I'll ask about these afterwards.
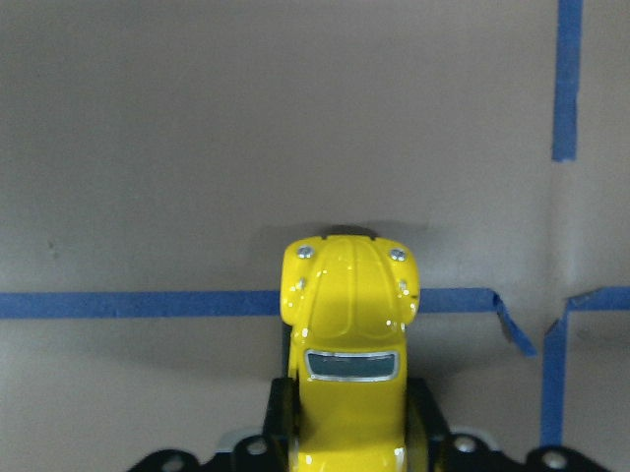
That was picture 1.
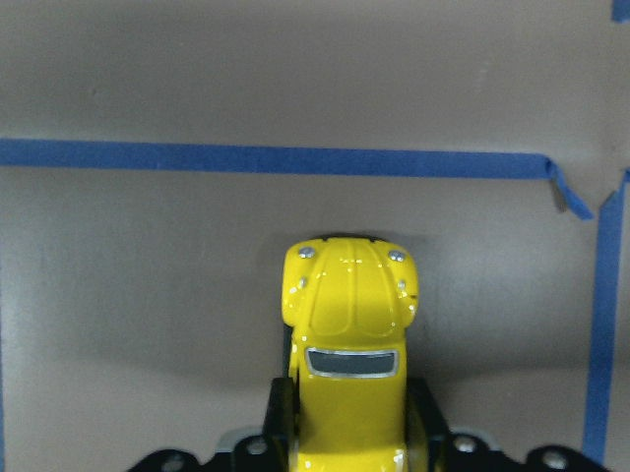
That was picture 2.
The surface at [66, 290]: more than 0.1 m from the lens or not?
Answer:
yes
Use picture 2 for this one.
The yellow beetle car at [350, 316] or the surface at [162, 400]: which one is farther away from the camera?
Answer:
the surface at [162, 400]
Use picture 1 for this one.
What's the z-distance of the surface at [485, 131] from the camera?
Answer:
approx. 0.184 m
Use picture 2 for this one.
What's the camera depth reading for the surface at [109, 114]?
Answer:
approx. 0.173 m
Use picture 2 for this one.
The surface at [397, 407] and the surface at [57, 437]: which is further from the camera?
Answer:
the surface at [57, 437]
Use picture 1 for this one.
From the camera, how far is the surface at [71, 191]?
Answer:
approx. 0.175 m
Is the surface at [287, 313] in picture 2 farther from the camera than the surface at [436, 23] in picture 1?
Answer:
no
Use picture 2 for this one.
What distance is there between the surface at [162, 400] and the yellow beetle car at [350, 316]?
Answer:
approx. 0.091 m
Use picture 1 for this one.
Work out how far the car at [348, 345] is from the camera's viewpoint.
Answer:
approx. 0.143 m
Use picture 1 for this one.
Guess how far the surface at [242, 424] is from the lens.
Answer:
approx. 0.186 m
